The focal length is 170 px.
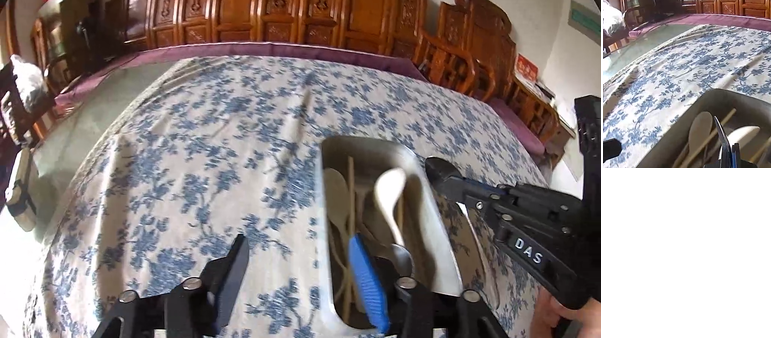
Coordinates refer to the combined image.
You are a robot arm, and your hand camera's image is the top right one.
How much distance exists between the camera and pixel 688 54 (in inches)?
20.44

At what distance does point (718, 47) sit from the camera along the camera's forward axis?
20.20 inches

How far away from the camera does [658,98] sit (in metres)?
0.37

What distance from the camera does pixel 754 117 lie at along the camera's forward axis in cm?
23.1

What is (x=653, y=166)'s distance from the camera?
7.85 inches

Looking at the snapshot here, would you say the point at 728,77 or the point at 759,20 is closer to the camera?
the point at 728,77

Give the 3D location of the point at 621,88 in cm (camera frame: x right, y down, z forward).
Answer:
(-18.2, 0.8, 44.4)

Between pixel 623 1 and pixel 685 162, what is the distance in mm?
1927

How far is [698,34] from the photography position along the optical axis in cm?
63.6

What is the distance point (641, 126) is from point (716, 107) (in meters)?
0.15

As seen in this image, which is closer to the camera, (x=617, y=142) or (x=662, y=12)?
(x=617, y=142)

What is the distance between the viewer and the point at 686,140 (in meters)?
0.24

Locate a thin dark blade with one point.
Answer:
(721, 133)

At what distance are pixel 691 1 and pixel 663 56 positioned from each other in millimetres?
1292

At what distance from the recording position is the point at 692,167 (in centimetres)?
20.7

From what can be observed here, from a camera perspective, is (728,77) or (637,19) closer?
(728,77)

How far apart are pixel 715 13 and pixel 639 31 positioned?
0.70m

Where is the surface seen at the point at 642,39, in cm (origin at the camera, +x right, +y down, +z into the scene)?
(-23.3, -22.8, 82.2)
